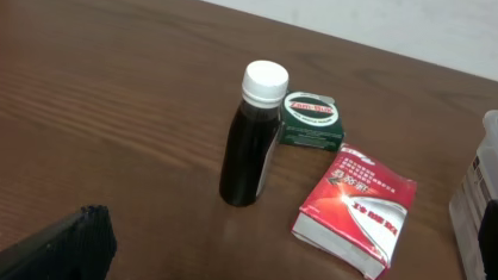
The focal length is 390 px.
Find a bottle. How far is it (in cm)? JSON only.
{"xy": [254, 130], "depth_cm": 26.4}
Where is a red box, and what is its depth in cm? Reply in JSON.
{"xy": [349, 222], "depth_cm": 26.8}
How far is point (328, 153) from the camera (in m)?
0.380
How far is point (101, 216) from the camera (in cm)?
9.2
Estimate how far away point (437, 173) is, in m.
0.394
